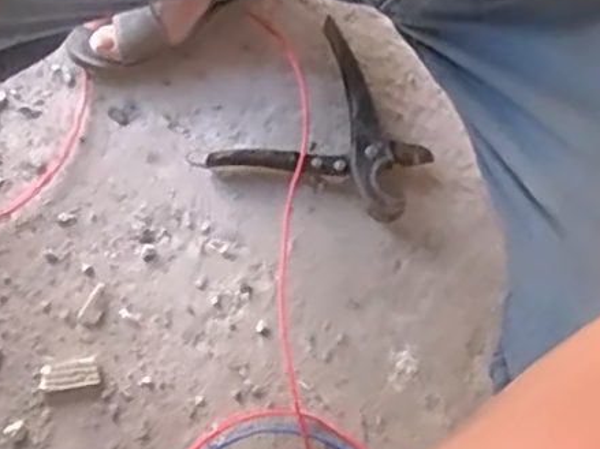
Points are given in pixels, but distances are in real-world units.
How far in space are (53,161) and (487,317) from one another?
0.373 metres

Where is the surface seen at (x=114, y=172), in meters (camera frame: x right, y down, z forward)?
(-0.155, -0.044, 0.677)

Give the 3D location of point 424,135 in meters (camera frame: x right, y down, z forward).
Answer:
(0.104, -0.076, 0.729)

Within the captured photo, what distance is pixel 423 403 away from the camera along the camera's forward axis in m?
0.654

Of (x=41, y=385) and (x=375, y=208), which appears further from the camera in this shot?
(x=375, y=208)

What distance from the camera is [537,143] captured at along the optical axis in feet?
1.239

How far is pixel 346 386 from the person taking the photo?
647 millimetres

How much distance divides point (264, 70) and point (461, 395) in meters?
0.323

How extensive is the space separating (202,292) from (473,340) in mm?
217

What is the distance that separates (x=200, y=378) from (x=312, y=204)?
0.564 ft

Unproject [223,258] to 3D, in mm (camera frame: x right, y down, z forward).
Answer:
(-62, 28, 666)

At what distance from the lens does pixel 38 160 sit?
0.668m

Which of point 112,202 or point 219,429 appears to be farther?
point 112,202

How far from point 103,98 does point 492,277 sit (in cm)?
35.5

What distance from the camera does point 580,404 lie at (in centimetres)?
22.1

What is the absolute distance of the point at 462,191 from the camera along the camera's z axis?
0.726m

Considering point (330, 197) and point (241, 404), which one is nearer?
point (241, 404)

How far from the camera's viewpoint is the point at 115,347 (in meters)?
0.627

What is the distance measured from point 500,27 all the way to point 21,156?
0.414 m

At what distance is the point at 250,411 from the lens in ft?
2.044

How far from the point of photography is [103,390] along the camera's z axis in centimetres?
61.5
